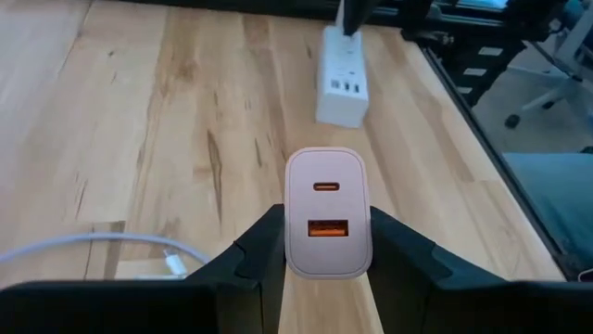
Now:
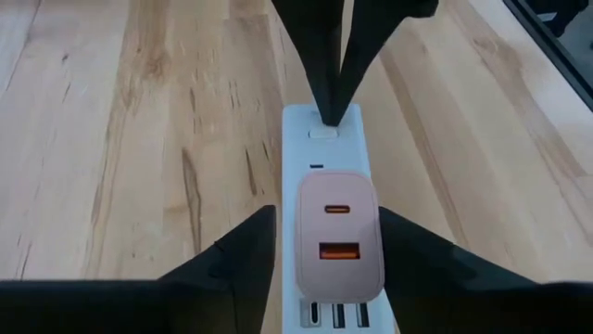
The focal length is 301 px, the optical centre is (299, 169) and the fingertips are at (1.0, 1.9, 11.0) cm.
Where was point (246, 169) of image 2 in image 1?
[254, 150]
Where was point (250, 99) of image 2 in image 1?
[258, 106]
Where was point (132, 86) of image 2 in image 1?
[167, 83]
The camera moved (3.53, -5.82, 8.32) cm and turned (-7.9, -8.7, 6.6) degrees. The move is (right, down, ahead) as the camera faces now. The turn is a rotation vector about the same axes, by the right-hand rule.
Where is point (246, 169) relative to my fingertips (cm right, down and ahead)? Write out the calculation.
Match in image 1: (254, 150)
Lens distortion: small
Corrected for the turn = (254, 150) rotated by (7.9, 8.7, -6.6) degrees = (295, 111)
Shift in y = 111 − 169 = -58 px
Pixels from centre = 111 − 169 = -58 px
Depth = (focal length × move down − pixels from centre × move ahead) / shift = (301 × (-5.82) − (-58) × 8.32) / (-58) = (-1751.82 − (-482.56)) / (-58) = -1269.26 / (-58) = 21.9 cm
Right of the camera = (x − centre x) × depth / focal length = (246 − 299) × 21.9 / 301 = -3.9 cm
Down from the camera = (y − centre y) × depth / focal length = (169 − 169) × 21.9 / 301 = 0.0 cm
From the fingertips = (right, down, depth) − fingertips = (-3.9, 0.0, 21.9) − (1.0, 1.9, 11.0) = (-4.9, -1.9, 10.9) cm
Between the fingers? no
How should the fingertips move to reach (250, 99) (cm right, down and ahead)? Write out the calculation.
Match in image 1: (258, 106)
Lens distortion: small
Corrected for the turn = (258, 106) rotated by (7.9, 8.7, -6.6) degrees = (294, 65)
Shift in x = 294 − 250 = 44 px
Pixels from centre = 294 − 299 = -5 px
Depth = (focal length × move right − pixels from centre × move ahead) / shift = (301 × 3.53 − (-5) × 8.32) / 44 = (1062.53 − (-41.6)) / 44 = 1104.13 / 44 = 25.1 cm
Right of the camera = (x − centre x) × depth / focal length = (250 − 299) × 25.1 / 301 = -4.1 cm
Down from the camera = (y − centre y) × depth / focal length = (99 − 169) × 25.1 / 301 = -5.8 cm
From the fingertips = (right, down, depth) − fingertips = (-4.1, -5.8, 25.1) − (1.0, 1.9, 11.0) = (-5.1, -7.7, 14.1) cm
Between the fingers? no
